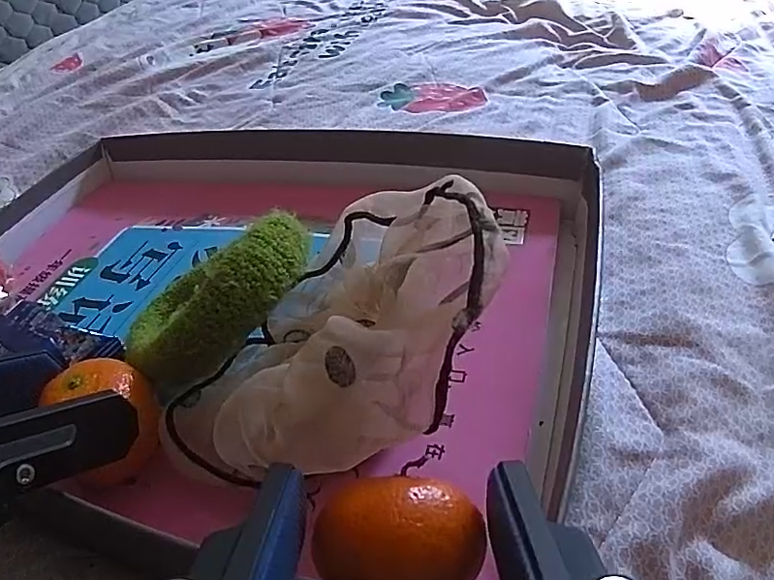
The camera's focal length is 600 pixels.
I'm curious how long the white drawstring bag at (350, 368) is.
1: 2.0 inches 2: 3.7 inches
Answer: 2
